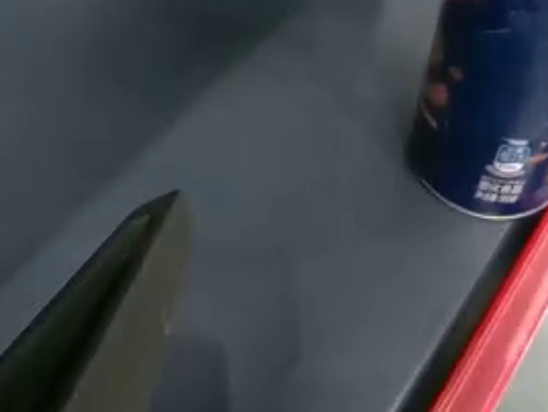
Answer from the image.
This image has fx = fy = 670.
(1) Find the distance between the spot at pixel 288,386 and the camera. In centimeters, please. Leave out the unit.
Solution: 21.9
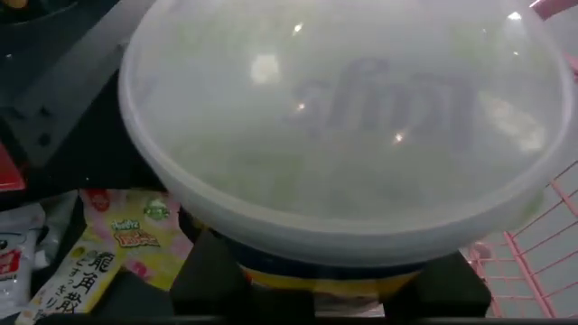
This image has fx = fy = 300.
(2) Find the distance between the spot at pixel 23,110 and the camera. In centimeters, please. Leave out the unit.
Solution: 16.0
